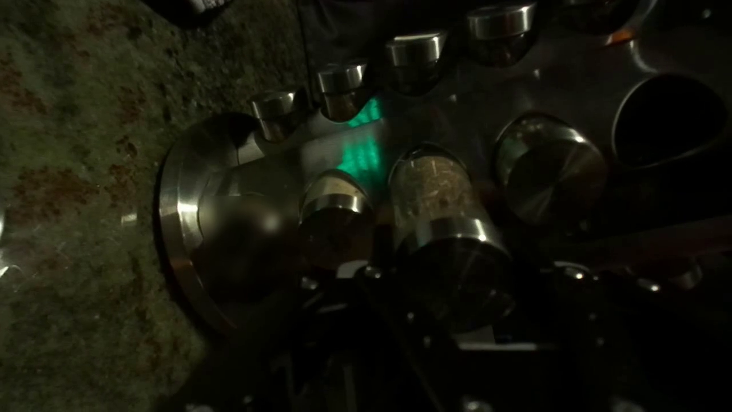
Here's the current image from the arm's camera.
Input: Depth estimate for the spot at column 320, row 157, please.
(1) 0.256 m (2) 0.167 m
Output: 1
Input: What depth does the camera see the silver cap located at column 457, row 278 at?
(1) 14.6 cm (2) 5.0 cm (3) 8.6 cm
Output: 1
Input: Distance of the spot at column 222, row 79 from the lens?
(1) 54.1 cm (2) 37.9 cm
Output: 2
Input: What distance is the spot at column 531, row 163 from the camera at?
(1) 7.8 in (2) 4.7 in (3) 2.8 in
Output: 1
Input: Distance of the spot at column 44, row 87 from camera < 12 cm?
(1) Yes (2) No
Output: 2
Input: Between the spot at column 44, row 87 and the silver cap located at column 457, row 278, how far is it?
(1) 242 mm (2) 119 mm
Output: 1
